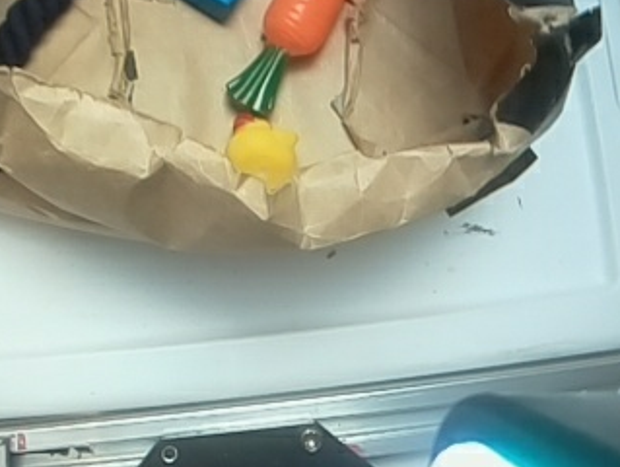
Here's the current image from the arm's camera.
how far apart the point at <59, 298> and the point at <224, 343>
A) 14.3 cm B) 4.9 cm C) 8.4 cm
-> C)
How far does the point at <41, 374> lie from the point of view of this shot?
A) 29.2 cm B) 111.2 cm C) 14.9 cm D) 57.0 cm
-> A)
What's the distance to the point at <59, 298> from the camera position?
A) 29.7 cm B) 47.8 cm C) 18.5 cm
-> A)
